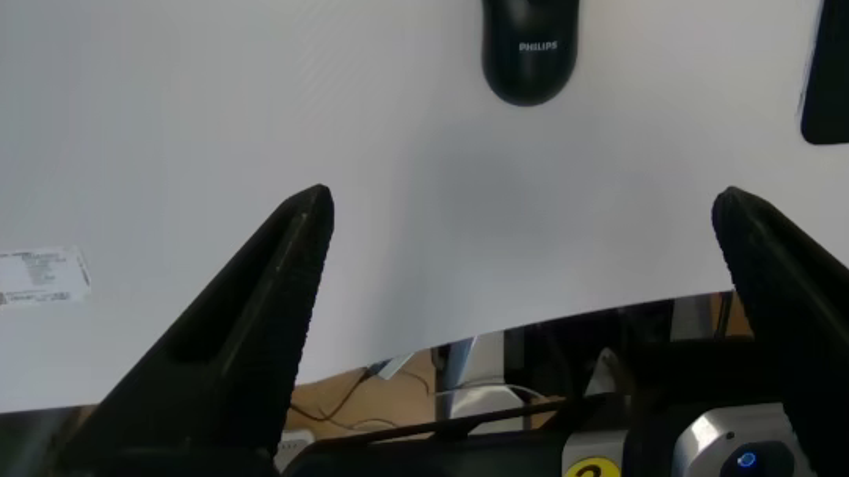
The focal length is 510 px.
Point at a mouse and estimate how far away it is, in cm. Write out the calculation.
Location: (529, 19)
Endpoints: (484, 23), (578, 23)
Size in pixels = 578 - 484 = 94 px
Actual size ≈ 5.1 cm
Distance = focal length · actual size / size in pixels = 510 · 5.1 / 94 = 27.7 cm
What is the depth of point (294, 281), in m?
0.096
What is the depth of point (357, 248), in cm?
34.0
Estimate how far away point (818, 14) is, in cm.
31.4
